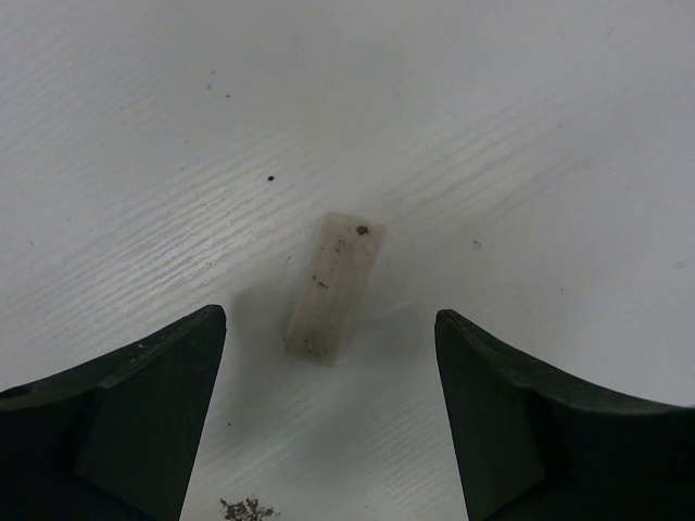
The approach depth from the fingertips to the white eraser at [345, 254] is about 2.0 centimetres.
